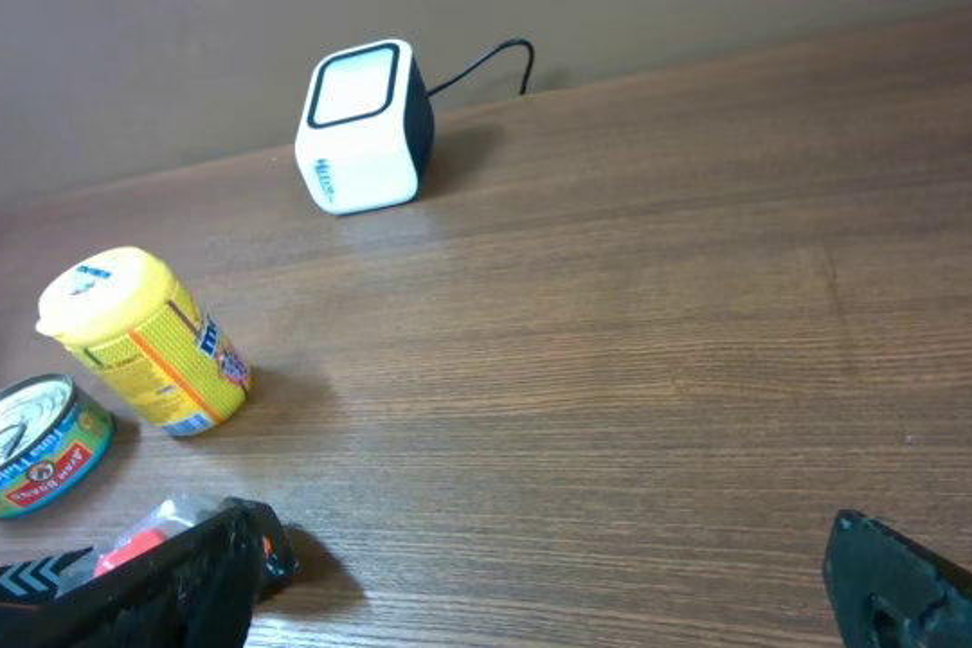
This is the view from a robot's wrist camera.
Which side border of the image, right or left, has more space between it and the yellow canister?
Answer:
right
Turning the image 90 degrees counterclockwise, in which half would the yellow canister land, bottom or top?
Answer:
bottom
